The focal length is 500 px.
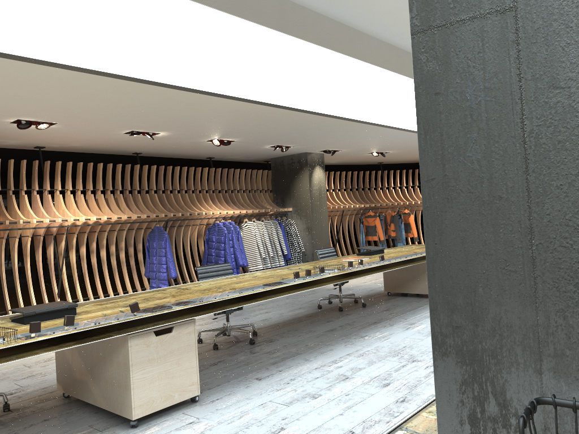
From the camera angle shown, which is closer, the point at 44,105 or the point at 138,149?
the point at 44,105

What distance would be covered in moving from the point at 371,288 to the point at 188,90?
557 cm

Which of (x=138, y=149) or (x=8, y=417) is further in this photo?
(x=138, y=149)

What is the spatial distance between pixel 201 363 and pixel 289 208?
274 inches

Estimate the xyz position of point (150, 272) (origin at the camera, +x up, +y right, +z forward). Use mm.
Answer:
(-1149, -2490, 8957)

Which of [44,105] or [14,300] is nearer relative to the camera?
[44,105]

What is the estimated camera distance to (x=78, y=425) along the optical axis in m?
3.48

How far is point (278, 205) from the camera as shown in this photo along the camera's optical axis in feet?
38.7

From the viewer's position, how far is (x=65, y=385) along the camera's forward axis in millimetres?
3980

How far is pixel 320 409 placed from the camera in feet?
11.4

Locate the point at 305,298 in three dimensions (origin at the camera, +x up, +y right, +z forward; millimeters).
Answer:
(-1481, 264, 8222)

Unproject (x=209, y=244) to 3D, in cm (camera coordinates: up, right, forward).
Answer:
(-72, -160, 1002)

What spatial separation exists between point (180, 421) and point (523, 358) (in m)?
3.03

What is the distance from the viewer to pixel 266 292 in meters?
4.66

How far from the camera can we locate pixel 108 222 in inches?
342

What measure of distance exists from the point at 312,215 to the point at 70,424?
8074 mm

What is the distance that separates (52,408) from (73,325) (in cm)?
125

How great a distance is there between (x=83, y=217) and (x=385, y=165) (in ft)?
37.3

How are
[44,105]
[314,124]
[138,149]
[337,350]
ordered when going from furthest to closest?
[138,149]
[314,124]
[44,105]
[337,350]

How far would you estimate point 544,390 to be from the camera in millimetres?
879

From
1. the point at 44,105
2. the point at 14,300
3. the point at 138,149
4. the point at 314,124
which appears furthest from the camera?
the point at 14,300

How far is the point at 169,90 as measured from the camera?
5.31 meters

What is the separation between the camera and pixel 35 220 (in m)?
7.23
